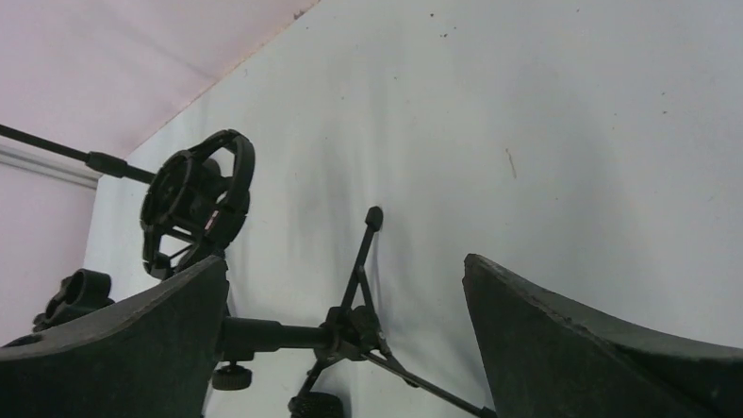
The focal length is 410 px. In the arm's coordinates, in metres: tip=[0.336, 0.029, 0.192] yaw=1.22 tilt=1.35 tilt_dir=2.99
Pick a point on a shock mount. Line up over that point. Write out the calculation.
Shock mount: at (197, 201)
Spot straight below the gripper: (513, 318)
Gap right in the picture ~ -0.096 m
Gap up in the picture ~ 0.049 m
Picture right, in the arm's axes = (cos(yaw), sin(yaw)) = (cos(1.22), sin(1.22)) = (0.344, 0.939)
Picture up, in the arm's axes = (-sin(yaw), cos(yaw)) = (-0.939, 0.344)
Move = gap right * picture right + gap up * picture up = -0.096 * (0.344, 0.939) + 0.049 * (-0.939, 0.344) = (-0.079, -0.073) m
Goal = tip + move = (0.336, 0.029) + (-0.079, -0.073) = (0.257, -0.044) m
Length of the move = sqrt((-0.079)**2 + (-0.073)**2) = 0.108 m
Lined up already (within 0.02 m)? 0.108 >= 0.02, so no
